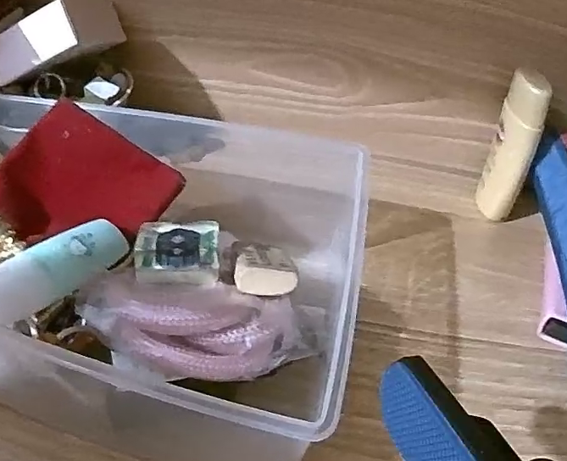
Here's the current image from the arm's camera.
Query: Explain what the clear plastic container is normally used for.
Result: It is normally used for storing and organising small items.
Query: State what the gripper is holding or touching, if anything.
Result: The gripper does not appear to be holding or touching anything.
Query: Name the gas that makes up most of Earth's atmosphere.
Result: Nitrogen
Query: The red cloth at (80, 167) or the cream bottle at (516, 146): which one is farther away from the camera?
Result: the cream bottle
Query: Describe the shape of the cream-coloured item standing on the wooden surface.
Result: A slim, upright cylinder
